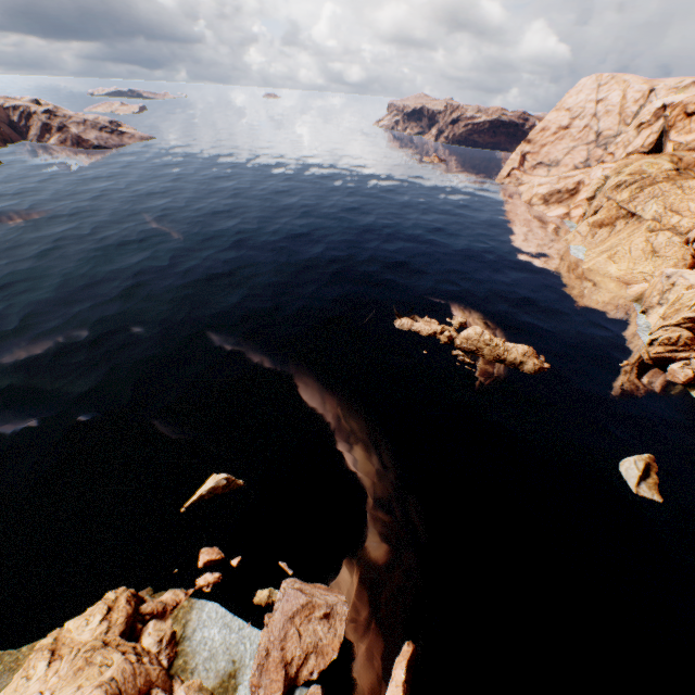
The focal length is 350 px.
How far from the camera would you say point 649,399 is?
3591 cm

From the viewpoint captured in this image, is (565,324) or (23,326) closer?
(23,326)

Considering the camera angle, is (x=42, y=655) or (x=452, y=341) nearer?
(x=42, y=655)

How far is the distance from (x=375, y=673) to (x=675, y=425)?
3492cm

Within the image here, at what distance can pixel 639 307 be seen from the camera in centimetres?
5069

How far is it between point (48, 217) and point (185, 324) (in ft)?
156

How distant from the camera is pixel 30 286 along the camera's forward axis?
4569 cm

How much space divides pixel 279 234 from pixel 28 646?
59154mm

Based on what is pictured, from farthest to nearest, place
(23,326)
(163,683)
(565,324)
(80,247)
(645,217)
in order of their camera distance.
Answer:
(645,217) > (80,247) > (565,324) > (23,326) > (163,683)

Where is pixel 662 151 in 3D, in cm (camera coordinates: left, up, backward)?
(-6491, 4033, -7150)

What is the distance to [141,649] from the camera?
17016 mm

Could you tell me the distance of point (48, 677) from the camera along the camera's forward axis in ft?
51.4

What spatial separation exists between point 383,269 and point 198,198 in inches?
1966

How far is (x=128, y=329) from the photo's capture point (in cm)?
3978

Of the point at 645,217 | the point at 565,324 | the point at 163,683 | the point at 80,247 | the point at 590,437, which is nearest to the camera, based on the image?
the point at 163,683

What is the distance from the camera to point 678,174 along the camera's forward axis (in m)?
60.8

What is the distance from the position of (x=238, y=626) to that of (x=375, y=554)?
885 cm

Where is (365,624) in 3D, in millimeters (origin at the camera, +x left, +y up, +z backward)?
(-1026, -15881, -19891)

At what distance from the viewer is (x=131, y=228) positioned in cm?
6238

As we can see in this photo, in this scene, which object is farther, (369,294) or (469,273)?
(469,273)

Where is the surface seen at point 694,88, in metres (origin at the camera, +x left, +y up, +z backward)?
(-78.07, 58.27, -78.19)

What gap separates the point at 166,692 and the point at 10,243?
6763 cm

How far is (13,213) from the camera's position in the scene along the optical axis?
64625 millimetres
